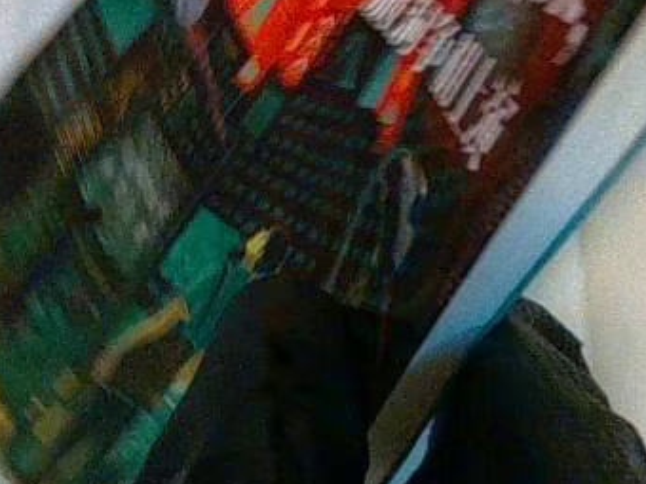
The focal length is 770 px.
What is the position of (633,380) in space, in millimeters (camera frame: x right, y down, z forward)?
(62, 28, 154)

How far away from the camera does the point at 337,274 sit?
10.0 cm

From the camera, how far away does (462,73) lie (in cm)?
9.3

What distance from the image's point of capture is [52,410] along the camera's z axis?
15.9 centimetres

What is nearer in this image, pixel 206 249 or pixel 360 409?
pixel 360 409

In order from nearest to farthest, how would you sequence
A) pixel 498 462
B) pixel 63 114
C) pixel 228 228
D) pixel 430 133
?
pixel 498 462
pixel 430 133
pixel 228 228
pixel 63 114

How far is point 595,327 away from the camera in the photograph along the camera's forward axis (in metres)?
0.16

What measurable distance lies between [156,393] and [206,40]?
7.1cm

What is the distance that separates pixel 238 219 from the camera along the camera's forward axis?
0.433 ft

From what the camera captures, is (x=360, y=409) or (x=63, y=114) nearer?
(x=360, y=409)

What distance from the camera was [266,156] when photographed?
0.13m

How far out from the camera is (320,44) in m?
0.13

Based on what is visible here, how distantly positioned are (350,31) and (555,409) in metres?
0.07

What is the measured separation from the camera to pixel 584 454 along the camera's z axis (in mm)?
66

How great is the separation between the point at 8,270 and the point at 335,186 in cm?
9.9

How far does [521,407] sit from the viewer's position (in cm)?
7.0

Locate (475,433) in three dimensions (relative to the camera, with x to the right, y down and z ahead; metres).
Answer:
(0.014, 0.018, 0.071)

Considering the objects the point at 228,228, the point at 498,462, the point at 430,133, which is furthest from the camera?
the point at 228,228

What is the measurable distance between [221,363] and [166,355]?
0.229ft

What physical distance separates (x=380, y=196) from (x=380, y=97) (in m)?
0.02

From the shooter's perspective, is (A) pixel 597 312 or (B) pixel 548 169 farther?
(A) pixel 597 312

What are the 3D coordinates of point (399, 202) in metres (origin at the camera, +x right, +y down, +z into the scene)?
(0.009, -0.005, 0.093)

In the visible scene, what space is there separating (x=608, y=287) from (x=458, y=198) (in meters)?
0.09
